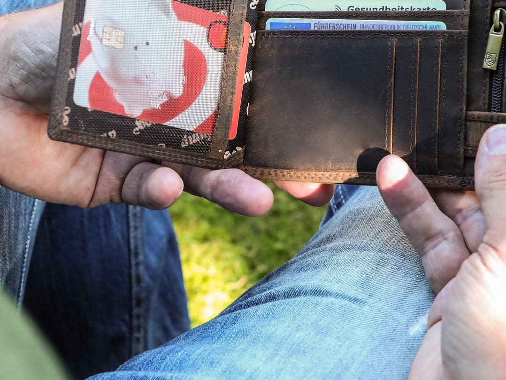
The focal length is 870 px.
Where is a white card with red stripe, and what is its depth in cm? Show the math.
Location: (153, 59)
Opposite edges: (83, 25), (240, 98)
Apparent size = sqrt((240 - 83)^2 + (98 - 25)^2) = 173 px
Physical size ≈ 8.1 cm
Distance = focal length * physical size / apparent size = 870 * 8.1 / 173 = 40.7 cm
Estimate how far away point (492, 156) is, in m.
0.374
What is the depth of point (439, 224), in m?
0.390
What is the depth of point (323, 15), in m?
0.417
